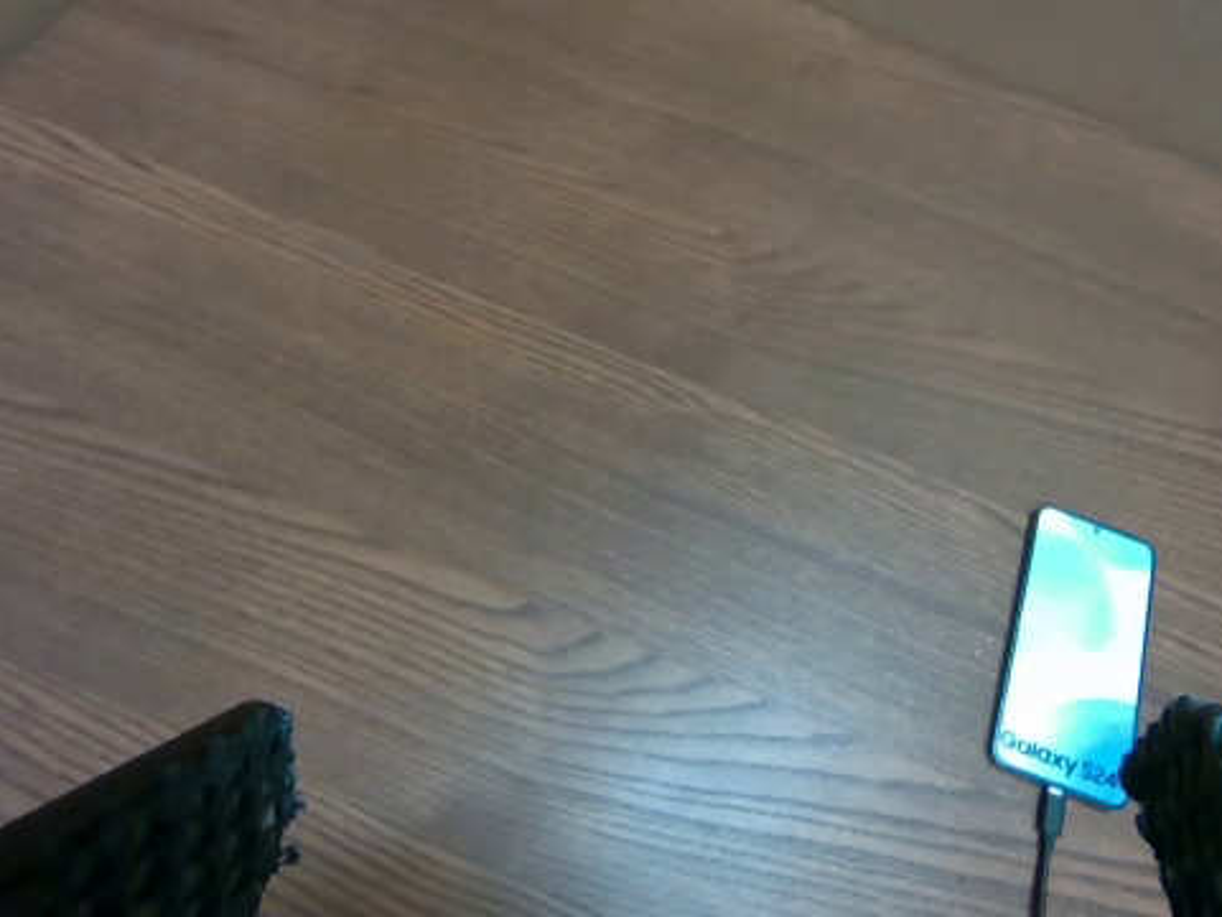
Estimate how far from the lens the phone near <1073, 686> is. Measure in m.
0.449 meters
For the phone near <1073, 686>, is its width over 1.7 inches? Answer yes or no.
yes
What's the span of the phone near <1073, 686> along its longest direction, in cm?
15.5 centimeters
